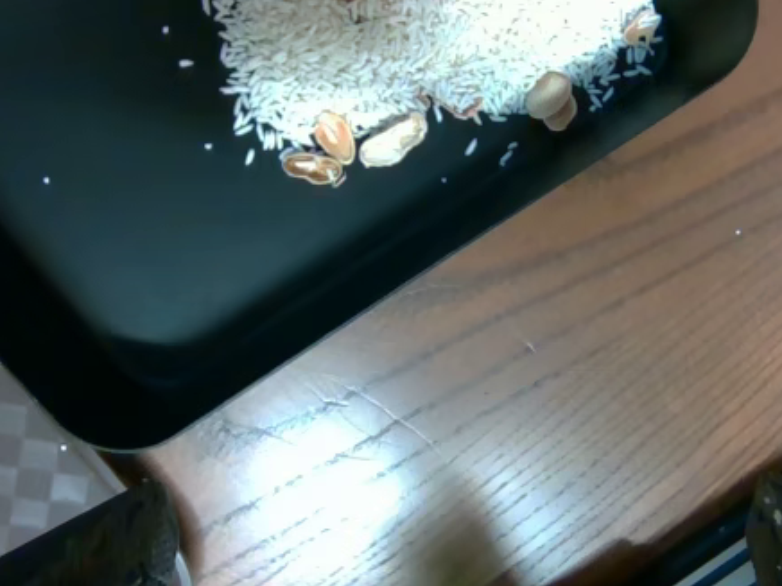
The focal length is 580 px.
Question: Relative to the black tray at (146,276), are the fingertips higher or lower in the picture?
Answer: lower

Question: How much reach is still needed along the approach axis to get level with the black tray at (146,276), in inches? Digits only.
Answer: 5.1

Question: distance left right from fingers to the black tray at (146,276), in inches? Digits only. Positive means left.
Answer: 4.5

